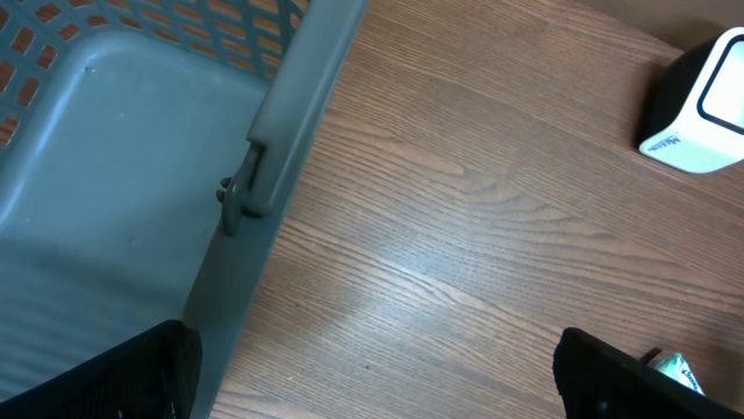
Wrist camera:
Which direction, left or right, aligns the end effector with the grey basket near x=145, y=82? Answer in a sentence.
To line up with the grey basket near x=145, y=82, the gripper must shift left.

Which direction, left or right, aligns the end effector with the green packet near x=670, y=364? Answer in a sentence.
To line up with the green packet near x=670, y=364, the gripper must shift right.

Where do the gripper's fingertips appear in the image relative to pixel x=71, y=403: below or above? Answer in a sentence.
In the image, the gripper's fingertips are above pixel x=71, y=403.

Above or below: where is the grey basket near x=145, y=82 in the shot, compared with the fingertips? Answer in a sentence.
In the shot, the grey basket near x=145, y=82 is above the fingertips.

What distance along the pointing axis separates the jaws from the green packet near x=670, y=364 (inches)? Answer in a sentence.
Along where the gripper points, the separation between its tips and the green packet near x=670, y=364 is 7.9 inches.

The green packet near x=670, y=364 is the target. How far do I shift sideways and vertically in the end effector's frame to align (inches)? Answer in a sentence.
Aligning the claw with the green packet near x=670, y=364 in the tool frame takes 11.8 inches to the right and 9.2 inches down.

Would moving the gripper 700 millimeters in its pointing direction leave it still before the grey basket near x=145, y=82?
no

